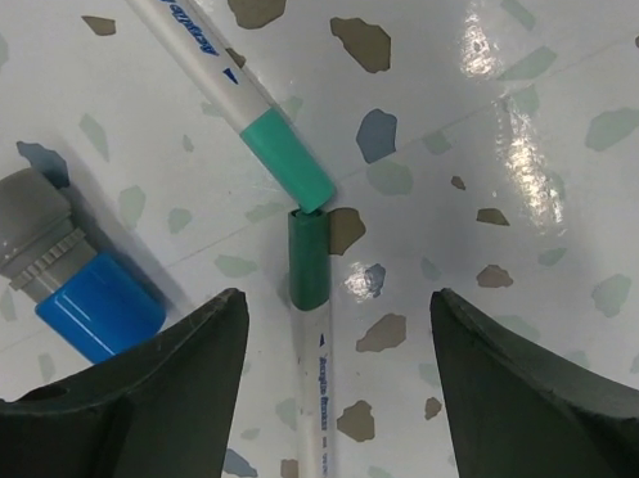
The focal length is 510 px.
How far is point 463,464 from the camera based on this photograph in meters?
0.108

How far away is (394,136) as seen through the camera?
0.146m

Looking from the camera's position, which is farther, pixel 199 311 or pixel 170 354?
pixel 199 311

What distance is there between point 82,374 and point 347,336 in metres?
0.103

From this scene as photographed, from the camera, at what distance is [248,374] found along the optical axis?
18.9cm

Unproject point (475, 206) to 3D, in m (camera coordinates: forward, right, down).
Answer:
(0.150, 0.047, -0.010)

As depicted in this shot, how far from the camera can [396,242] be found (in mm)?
159

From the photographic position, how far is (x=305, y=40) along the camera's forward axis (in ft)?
0.456

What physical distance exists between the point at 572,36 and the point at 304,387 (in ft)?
0.458

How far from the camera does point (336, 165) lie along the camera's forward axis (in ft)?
0.499

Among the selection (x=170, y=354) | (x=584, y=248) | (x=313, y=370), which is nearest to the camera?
(x=170, y=354)

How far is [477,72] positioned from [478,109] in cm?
1.0

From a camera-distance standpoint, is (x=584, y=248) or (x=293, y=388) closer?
(x=584, y=248)

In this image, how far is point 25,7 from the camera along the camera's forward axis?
0.484ft

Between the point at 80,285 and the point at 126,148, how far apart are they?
4.4 centimetres

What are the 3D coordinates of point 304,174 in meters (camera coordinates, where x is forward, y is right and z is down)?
(0.148, -0.004, -0.019)

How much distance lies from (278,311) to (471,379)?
0.290 ft

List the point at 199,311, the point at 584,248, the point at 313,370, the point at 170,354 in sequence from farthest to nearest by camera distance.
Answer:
the point at 313,370 > the point at 584,248 > the point at 199,311 > the point at 170,354

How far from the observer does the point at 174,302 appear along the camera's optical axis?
0.594ft

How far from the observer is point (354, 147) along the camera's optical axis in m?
0.149

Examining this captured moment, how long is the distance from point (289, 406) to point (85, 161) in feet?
0.369

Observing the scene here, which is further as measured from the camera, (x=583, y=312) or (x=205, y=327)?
(x=583, y=312)

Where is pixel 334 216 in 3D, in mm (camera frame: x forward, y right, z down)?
(159, 5, -7)
